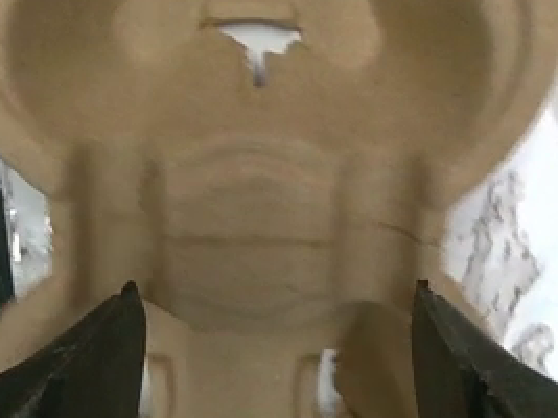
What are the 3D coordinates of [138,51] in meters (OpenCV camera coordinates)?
(-0.029, -0.033, 0.171)

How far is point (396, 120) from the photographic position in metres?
0.155

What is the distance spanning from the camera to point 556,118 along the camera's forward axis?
0.608 ft

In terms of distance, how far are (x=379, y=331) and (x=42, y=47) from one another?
0.092 m

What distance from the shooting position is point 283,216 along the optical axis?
0.146m

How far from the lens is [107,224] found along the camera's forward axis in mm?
146

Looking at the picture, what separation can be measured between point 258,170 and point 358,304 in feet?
0.113

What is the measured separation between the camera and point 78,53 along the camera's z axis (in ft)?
0.506

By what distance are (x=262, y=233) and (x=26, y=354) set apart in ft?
0.158

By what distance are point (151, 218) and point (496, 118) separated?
62mm

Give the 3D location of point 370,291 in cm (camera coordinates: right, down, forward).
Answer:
(1.7, 1.6, 15.5)

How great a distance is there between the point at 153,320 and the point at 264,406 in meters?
0.036

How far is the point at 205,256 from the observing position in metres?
0.148

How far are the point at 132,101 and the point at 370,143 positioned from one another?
0.150ft

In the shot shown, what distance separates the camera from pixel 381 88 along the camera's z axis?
0.540ft

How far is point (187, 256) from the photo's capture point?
14.8 centimetres

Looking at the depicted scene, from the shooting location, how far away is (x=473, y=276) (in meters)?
0.197

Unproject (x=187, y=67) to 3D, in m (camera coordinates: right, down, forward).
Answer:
(-0.019, -0.029, 0.168)

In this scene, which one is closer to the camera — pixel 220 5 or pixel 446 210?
pixel 446 210
